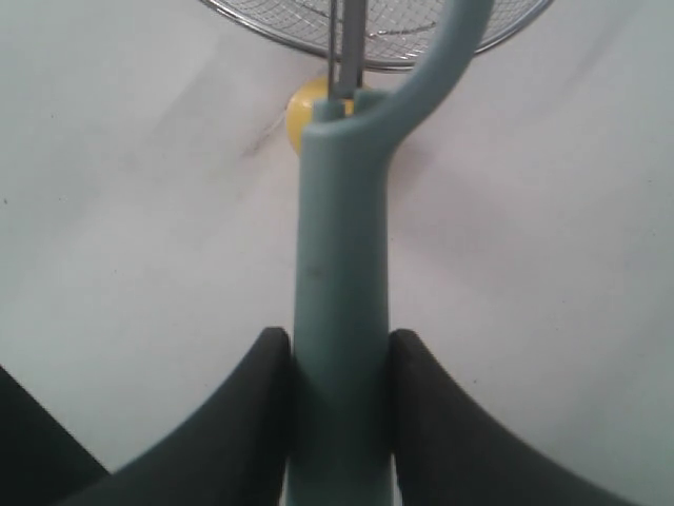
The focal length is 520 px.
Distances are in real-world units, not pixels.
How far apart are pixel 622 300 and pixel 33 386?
0.379 m

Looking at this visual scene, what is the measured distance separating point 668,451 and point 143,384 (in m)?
0.320

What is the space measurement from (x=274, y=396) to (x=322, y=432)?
0.015 meters

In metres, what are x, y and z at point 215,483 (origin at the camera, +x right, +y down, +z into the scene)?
(-0.015, 0.031, 0.063)

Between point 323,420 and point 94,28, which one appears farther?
point 94,28

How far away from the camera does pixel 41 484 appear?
1.119 feet

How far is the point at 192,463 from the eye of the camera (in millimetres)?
68

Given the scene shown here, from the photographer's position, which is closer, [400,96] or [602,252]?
[400,96]

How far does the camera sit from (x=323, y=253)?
0.101 metres

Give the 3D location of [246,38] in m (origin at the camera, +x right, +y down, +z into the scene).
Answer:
(-0.060, -0.129, 0.352)

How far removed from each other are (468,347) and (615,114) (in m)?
0.168

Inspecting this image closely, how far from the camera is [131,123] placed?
14.05 inches

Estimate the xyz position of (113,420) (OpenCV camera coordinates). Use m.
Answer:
(-0.145, 0.123, 0.340)

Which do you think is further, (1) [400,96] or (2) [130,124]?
(2) [130,124]

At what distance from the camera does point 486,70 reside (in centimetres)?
33.2

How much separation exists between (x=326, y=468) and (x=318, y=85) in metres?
0.234

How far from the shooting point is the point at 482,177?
32.7cm

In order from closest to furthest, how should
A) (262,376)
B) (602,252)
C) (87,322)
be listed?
(262,376) → (602,252) → (87,322)

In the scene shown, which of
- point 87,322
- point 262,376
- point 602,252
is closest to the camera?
point 262,376

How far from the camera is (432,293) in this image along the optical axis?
325 mm

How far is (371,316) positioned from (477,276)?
0.768 feet

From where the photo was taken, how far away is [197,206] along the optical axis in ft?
1.137

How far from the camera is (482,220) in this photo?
325 mm
